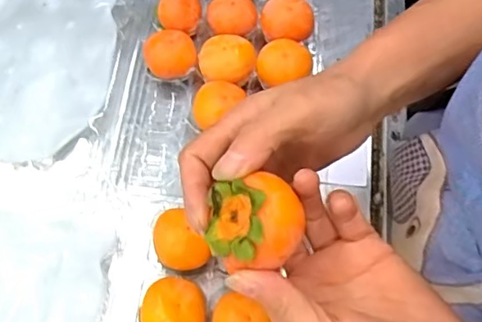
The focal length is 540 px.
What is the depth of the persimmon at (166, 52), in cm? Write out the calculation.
Edge pixels: (142, 55), (197, 55)
Actual span ≈ 5.2 cm
Apparent span = 197 − 142 = 55 px
Distance = focal length × actual span ÷ apparent span = 540 × 5.2 ÷ 55 = 51.1 cm
